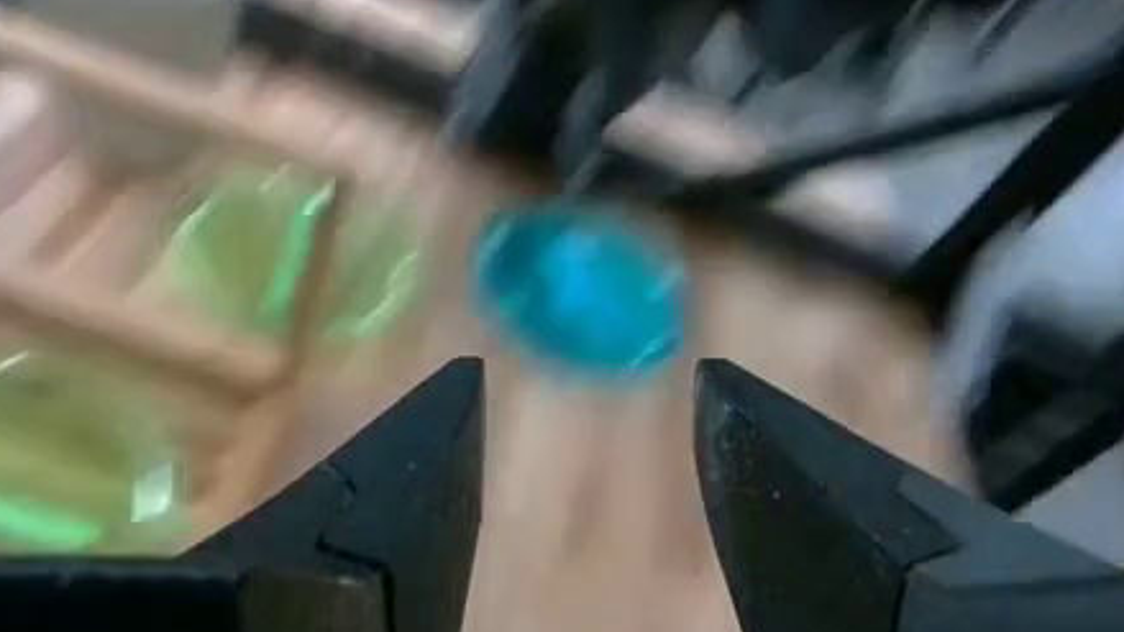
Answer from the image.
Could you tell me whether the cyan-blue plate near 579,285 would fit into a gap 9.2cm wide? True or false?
false

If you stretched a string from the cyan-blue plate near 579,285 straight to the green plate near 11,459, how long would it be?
35.4cm

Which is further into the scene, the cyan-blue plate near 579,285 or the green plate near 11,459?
The cyan-blue plate is more distant.

